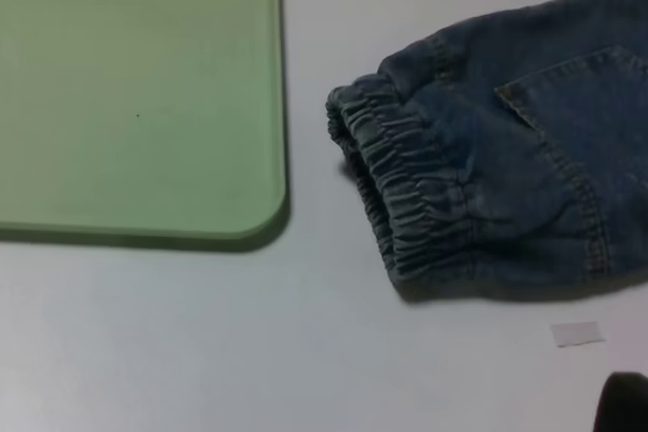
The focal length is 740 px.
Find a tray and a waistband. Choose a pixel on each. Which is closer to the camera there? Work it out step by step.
Tray: at (77, 83), depth ≈ 44.3 cm
Waistband: at (405, 194), depth ≈ 37.3 cm
Compare the depths: 37.3 < 44.3
Closer to the camera: waistband
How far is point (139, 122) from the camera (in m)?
0.434
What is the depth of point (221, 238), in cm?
40.6
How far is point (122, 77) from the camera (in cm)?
44.8
